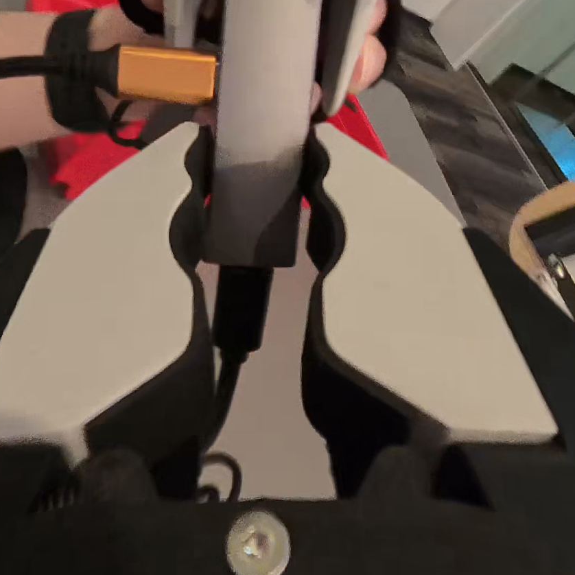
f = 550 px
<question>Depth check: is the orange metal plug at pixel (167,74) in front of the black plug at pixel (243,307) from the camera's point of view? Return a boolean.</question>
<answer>true</answer>
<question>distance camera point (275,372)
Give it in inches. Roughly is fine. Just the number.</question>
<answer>18</answer>
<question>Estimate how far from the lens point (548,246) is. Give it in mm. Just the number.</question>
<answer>489</answer>
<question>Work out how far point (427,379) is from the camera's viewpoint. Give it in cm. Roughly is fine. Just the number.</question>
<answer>7</answer>
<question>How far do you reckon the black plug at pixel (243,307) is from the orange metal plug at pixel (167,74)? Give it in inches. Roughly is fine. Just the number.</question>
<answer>2</answer>
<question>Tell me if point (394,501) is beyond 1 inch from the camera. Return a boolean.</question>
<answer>true</answer>
